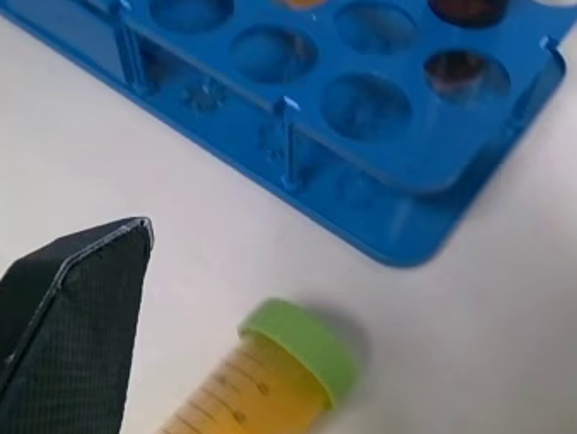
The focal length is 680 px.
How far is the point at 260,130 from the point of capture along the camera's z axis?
23.6cm

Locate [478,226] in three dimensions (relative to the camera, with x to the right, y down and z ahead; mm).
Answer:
(64, 3, 222)

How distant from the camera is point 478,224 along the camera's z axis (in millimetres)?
223

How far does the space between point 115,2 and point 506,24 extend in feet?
0.425

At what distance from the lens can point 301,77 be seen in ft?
0.663

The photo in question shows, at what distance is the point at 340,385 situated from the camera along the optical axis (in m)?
0.168

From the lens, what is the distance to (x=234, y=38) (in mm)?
213

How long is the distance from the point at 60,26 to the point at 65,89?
23mm

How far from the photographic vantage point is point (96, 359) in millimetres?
80

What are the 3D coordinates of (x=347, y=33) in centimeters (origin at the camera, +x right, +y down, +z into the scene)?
(2.0, -6.1, 22.1)

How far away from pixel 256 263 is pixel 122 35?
9.0 cm

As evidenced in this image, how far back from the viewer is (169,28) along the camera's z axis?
0.222m

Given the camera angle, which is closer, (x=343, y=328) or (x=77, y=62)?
(x=343, y=328)

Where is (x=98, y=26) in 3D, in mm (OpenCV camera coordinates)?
(-65, -66, 233)

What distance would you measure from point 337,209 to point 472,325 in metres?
0.056

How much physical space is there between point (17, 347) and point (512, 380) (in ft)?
0.520

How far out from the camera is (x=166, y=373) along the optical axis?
193mm

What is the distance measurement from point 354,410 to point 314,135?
0.077m

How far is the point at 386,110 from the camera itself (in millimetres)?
202

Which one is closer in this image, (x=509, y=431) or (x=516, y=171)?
(x=509, y=431)
